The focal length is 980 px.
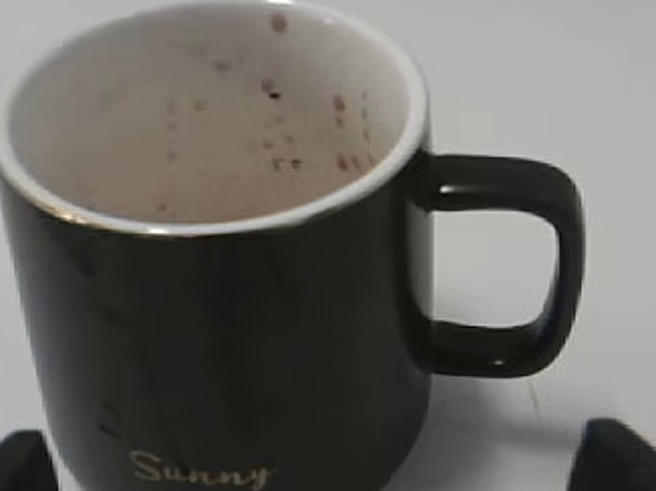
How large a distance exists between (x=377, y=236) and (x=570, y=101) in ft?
0.635

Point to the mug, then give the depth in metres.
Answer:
[216,298], 0.162 metres

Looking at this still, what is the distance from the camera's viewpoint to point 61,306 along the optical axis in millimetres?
173

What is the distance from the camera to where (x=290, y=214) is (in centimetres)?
15.8

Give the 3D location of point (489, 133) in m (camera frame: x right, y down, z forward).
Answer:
(0.053, -0.037, 0.329)

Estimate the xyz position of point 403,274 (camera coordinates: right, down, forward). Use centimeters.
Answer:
(1.4, 0.6, 18.6)

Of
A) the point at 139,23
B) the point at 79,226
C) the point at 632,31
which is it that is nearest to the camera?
the point at 79,226

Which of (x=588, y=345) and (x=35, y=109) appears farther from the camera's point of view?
(x=588, y=345)

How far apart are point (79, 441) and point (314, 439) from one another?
0.163ft

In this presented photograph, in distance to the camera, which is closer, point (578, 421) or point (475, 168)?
point (475, 168)

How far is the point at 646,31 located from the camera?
0.380 metres

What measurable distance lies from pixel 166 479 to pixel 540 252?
0.457 feet

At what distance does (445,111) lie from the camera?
0.339 meters

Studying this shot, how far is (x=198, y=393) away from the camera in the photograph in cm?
17.4

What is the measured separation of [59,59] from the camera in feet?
0.644

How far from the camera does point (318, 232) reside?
16.1 cm

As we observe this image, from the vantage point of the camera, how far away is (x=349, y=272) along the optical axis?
170 millimetres
